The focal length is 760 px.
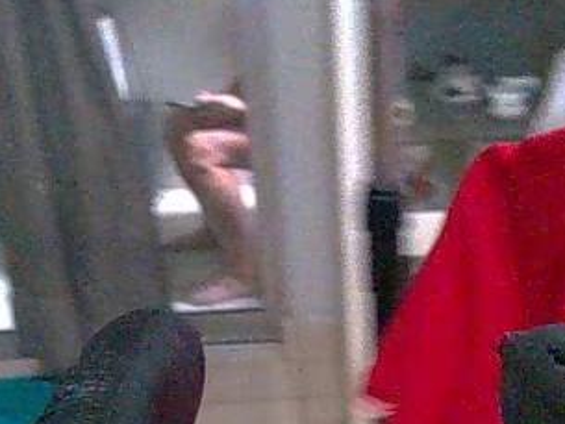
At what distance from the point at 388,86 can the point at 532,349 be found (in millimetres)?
380

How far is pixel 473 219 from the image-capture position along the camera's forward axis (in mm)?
408

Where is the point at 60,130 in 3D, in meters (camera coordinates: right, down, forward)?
(-0.345, -0.124, 1.198)

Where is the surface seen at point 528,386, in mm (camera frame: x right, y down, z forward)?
(29, 21, 88)

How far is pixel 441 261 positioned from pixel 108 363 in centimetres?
35.8

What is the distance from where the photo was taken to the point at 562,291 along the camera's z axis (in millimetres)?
393

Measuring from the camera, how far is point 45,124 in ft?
3.941

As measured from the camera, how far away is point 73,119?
1183 mm

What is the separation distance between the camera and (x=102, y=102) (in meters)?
1.192

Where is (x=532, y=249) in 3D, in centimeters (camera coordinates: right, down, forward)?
(13.2, 2.0, 39.5)

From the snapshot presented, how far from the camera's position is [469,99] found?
3.283 ft

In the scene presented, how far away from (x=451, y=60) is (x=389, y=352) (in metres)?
0.591

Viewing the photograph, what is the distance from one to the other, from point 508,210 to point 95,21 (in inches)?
35.70

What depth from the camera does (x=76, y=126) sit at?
1187mm

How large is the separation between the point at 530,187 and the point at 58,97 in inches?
36.74

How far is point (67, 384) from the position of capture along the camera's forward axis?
0.255ft

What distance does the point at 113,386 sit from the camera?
76 millimetres
